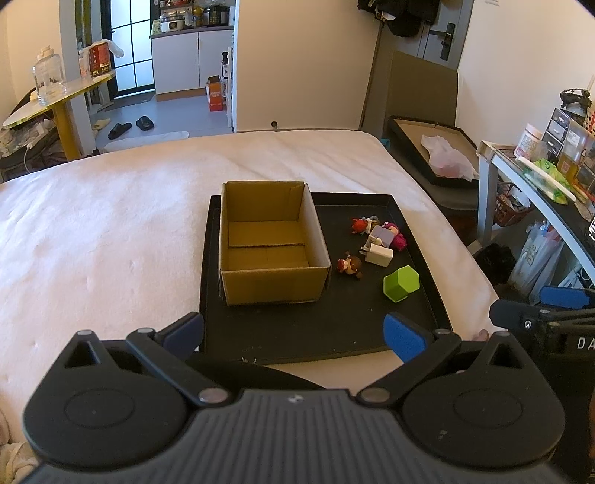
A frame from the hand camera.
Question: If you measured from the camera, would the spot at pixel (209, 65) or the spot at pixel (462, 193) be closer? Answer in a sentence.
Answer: Between the spot at pixel (209, 65) and the spot at pixel (462, 193), the lens is nearest to the spot at pixel (462, 193).

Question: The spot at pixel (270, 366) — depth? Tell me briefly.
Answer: The depth of the spot at pixel (270, 366) is 381 mm.

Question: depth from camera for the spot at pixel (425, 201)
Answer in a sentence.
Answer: From the look of it, the spot at pixel (425, 201) is 695 mm from the camera.

